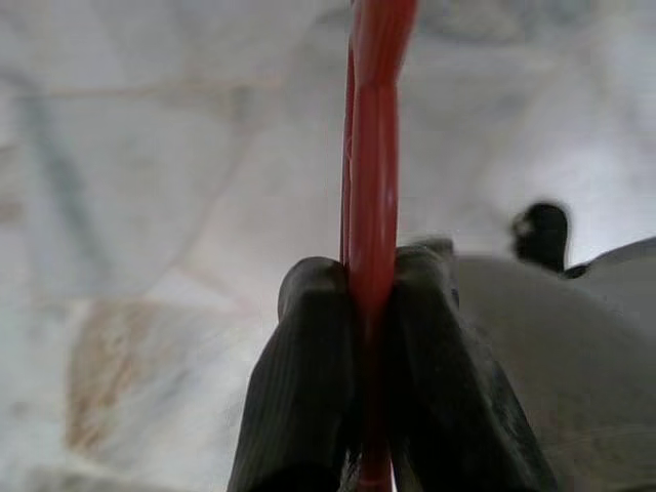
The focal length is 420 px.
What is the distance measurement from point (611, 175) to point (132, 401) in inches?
31.73

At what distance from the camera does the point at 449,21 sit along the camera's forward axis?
21.83 inches

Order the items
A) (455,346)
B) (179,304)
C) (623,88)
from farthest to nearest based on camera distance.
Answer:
(179,304) → (623,88) → (455,346)

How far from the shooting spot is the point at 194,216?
631 millimetres

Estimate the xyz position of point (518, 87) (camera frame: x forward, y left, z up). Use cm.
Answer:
(55.4, -24.8, 21.1)

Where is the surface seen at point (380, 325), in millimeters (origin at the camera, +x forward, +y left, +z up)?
(73, -8, -14)

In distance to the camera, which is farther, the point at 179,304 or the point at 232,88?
the point at 179,304

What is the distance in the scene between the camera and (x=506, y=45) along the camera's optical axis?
0.55m

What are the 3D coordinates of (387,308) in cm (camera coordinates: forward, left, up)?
(7.3, -1.0, -1.1)

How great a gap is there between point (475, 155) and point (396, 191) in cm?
53.9

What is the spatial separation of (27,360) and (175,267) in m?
0.34

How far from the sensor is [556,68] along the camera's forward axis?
21.64 inches

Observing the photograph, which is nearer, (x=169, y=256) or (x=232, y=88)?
(x=232, y=88)

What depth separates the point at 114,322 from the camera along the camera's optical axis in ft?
2.22

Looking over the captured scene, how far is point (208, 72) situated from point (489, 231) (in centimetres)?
45.5

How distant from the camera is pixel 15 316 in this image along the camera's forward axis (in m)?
0.72

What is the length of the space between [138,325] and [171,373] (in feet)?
0.31

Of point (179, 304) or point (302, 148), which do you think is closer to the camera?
point (302, 148)

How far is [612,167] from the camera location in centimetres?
55.7

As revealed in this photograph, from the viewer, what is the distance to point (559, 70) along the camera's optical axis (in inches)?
21.63

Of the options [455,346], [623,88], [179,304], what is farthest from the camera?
[179,304]

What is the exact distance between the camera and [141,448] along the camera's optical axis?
2.347 feet

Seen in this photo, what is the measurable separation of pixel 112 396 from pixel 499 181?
70.3cm
